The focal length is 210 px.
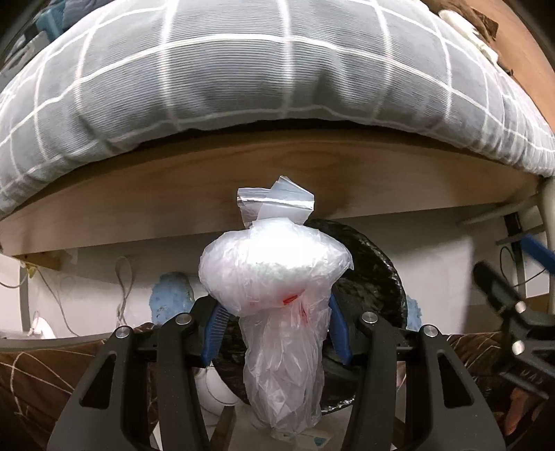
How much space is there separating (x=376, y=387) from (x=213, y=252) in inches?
2.82

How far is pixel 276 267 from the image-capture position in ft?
0.22

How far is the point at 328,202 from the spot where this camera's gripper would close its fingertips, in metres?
0.14

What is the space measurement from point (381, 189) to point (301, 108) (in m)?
0.17

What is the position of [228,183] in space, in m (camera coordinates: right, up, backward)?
(-0.038, 0.036, -0.169)

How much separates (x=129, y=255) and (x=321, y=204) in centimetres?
54.8

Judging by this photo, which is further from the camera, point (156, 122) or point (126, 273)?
point (126, 273)

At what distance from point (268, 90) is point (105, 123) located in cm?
7.5

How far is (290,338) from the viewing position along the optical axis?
0.07m

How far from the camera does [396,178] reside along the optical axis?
19.3 cm

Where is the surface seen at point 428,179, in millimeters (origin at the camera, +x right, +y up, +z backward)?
(179, 57, -199)

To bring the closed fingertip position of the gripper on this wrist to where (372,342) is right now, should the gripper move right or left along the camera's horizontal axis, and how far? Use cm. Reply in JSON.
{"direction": "right", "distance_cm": 3.4}

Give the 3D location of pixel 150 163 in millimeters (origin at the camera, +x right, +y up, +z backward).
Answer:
(-85, 44, -123)

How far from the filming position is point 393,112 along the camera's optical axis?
0.285ft

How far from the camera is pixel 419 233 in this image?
566 mm

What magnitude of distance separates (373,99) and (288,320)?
10.3 centimetres

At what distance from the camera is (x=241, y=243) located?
0.237 ft

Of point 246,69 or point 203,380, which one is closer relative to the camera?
point 246,69

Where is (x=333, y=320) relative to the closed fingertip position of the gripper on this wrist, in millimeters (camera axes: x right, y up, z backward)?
(26, -6, 45)

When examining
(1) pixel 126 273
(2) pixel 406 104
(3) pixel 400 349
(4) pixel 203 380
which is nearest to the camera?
(3) pixel 400 349

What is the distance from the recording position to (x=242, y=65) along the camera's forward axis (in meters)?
0.06

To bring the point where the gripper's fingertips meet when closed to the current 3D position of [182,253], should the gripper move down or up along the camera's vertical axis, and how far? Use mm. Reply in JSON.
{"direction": "down", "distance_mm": 32}

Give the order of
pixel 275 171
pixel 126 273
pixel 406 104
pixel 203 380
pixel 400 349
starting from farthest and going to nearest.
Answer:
pixel 126 273, pixel 203 380, pixel 275 171, pixel 406 104, pixel 400 349

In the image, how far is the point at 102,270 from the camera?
0.49 metres

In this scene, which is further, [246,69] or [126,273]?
[126,273]

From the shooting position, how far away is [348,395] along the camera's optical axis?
221 millimetres

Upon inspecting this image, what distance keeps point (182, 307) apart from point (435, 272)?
733 millimetres
